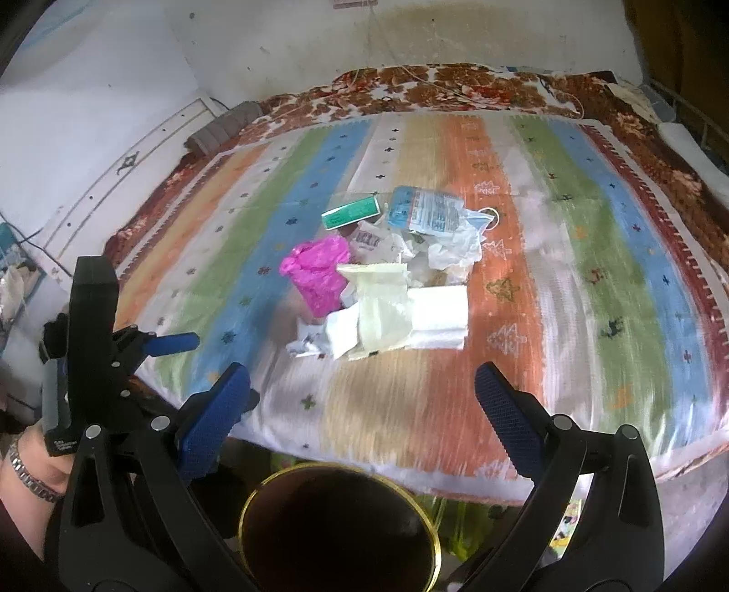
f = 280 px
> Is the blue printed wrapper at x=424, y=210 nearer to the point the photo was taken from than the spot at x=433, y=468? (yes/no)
No.
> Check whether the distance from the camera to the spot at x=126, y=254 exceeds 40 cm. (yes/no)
Yes.
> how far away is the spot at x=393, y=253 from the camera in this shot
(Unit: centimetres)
It's about 29.3 cm away.
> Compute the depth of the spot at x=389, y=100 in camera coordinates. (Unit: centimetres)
The spot at x=389, y=100 sits about 79.9 cm away.
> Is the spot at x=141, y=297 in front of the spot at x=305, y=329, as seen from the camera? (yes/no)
No.
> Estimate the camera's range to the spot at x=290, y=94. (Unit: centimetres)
I'd say 103.7 cm.
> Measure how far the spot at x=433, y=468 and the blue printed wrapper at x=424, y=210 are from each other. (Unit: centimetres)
Looks like 27.7 cm.
